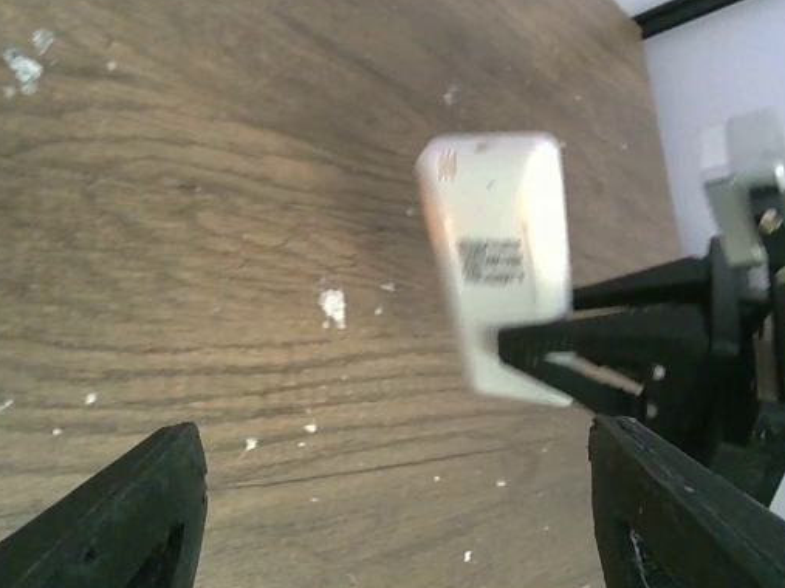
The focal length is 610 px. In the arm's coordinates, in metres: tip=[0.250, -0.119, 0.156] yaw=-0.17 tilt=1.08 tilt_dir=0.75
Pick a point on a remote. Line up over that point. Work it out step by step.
Remote: pixel (496, 260)
Where the gripper would land: (40, 451)
Offset right in the picture: about 0.124 m
Offset up in the picture: about 0.071 m
Picture right, in the arm's axes = (cos(yaw), sin(yaw)) = (cos(-0.17), sin(-0.17)) = (0.986, -0.169)
Picture up, in the arm's axes = (-sin(yaw), cos(yaw)) = (0.169, 0.986)
Move = offset right * picture right + offset up * picture up = 0.124 * (0.986, -0.169) + 0.071 * (0.169, 0.986) = (0.134, 0.049) m
New position = tip + move = (0.250, -0.119) + (0.134, 0.049) = (0.384, -0.070) m
Length of the move = sqrt(0.134^2 + 0.049^2) = 0.143 m
Lined up already (within 0.02 m)? 0.143 >= 0.02, so no
